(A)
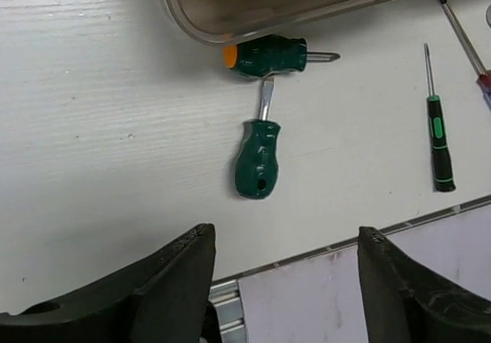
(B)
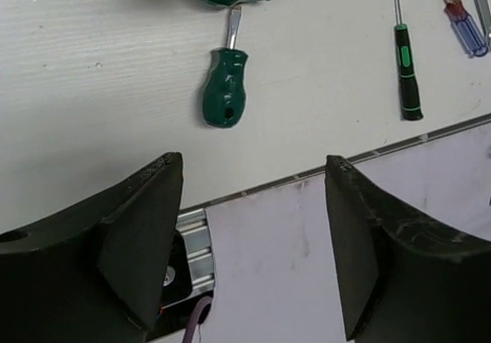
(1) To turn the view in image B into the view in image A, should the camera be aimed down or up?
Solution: up
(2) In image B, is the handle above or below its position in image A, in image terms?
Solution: above
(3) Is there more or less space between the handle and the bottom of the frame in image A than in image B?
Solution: less
